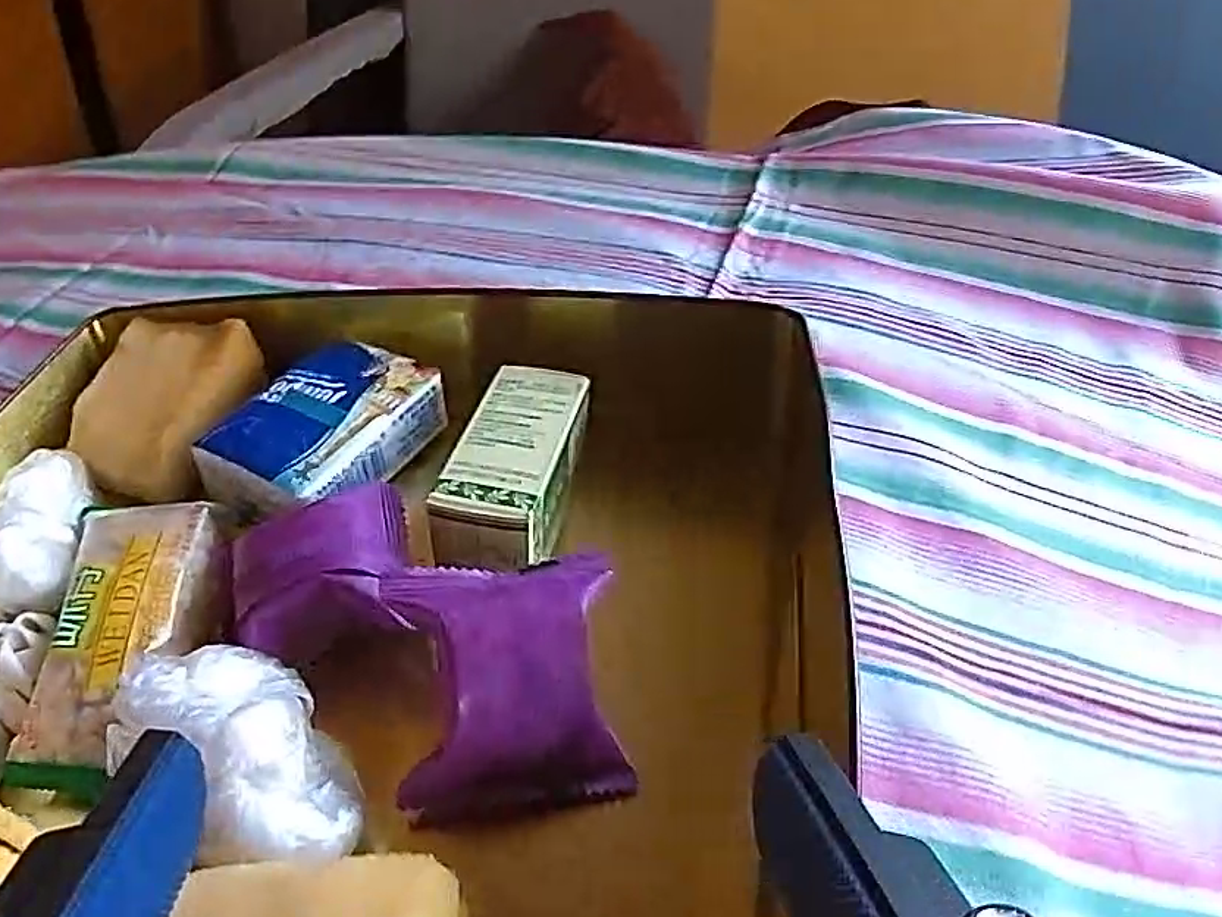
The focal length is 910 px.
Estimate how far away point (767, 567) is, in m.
0.26
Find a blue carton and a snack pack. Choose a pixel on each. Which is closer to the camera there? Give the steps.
Blue carton: pixel (323, 418), depth: about 28.5 cm
Snack pack: pixel (122, 637), depth: about 23.0 cm
Depths: 23.0 < 28.5
Answer: snack pack
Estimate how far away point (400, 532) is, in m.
0.25
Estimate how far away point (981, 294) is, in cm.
37.0
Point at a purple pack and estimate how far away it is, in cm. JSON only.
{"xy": [520, 694], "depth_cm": 19.9}
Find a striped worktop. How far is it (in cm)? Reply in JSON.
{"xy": [1221, 529], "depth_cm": 25.6}
